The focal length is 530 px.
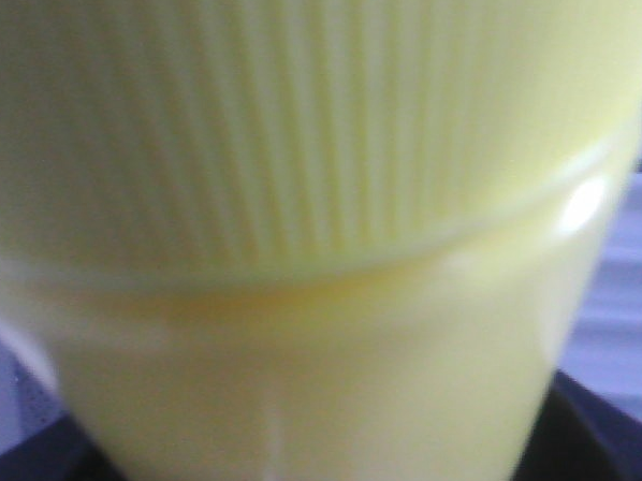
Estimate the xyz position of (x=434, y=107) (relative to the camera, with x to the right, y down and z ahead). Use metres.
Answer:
(0.011, -0.013, 0.051)

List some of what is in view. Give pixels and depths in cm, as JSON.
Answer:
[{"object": "blurred yellow bottle", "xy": [307, 249], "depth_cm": 5.2}]

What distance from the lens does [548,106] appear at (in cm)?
6.8

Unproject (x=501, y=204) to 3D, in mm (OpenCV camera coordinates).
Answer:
(22, -4, 65)

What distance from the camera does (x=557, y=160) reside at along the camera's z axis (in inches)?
3.12

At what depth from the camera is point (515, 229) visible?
0.220 ft

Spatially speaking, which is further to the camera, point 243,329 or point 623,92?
point 623,92

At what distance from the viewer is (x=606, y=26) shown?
0.247 feet

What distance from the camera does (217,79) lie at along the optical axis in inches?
1.72

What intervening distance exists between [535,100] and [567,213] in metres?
0.03

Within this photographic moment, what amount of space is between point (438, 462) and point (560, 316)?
36mm

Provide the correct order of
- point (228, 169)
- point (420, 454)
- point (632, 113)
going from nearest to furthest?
point (228, 169)
point (420, 454)
point (632, 113)

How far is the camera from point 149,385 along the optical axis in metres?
0.05

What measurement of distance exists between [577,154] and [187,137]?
0.07 metres

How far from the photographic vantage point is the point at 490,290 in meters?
0.06

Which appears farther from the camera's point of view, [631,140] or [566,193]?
[631,140]

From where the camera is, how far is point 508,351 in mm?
61
